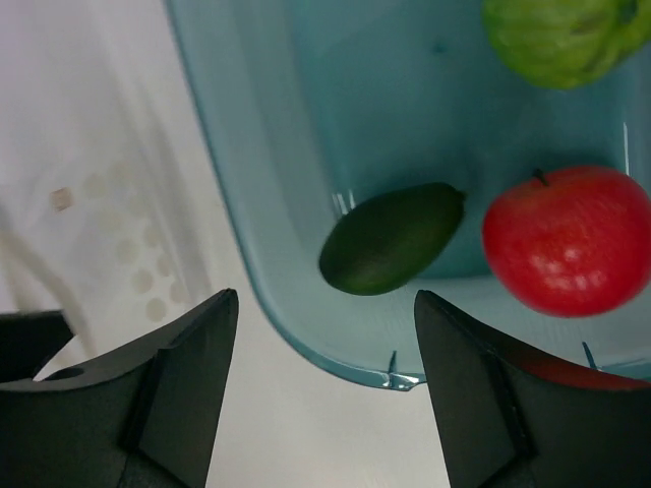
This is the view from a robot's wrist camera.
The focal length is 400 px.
With col = 1 - int(2 * x / width), which index would the red apple get, column 0 or column 1? Answer: column 0
Rotate the picture 90 degrees anticlockwise: which edge, bottom or top, is the red apple now closer to? Answer: top
